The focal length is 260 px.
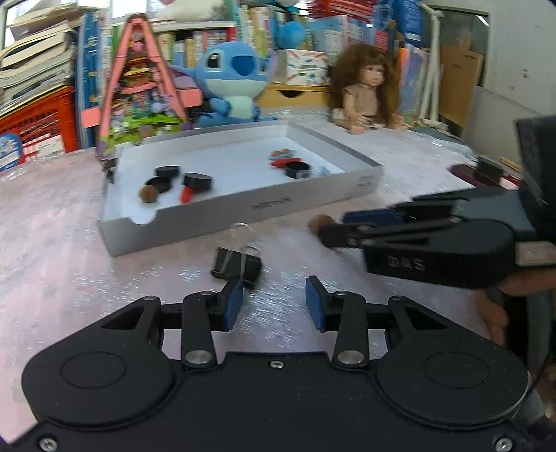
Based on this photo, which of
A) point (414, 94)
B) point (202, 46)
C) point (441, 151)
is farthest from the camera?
point (414, 94)

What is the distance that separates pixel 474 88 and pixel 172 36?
35.10 inches

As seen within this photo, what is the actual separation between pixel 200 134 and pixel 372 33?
663 millimetres

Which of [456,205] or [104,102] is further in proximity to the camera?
[104,102]

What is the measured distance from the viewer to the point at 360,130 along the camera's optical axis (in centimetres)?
55.2

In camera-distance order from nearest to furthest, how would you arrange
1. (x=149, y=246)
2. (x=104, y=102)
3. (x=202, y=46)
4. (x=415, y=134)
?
(x=149, y=246), (x=104, y=102), (x=202, y=46), (x=415, y=134)

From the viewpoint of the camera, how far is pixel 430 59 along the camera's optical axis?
66.3 cm

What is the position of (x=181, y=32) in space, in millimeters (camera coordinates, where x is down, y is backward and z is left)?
(-414, -436, 211)

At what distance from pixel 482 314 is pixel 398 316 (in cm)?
15.2

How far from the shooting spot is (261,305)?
6.38 inches

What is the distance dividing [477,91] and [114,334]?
991mm

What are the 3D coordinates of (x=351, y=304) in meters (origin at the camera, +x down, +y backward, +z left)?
(0.032, -0.090, -0.028)

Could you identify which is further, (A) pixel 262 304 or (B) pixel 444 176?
(B) pixel 444 176

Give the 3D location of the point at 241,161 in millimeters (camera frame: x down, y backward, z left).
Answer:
(-81, -353, 49)

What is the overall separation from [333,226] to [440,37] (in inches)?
38.36

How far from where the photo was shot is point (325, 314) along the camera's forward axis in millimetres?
96

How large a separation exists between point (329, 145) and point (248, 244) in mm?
230

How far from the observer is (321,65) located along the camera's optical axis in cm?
59.5

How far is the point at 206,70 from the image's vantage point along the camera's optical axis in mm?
402

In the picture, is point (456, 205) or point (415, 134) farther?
point (415, 134)

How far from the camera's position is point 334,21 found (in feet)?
1.855

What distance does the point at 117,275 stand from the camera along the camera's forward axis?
0.168m

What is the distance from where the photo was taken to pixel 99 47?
1.092 ft
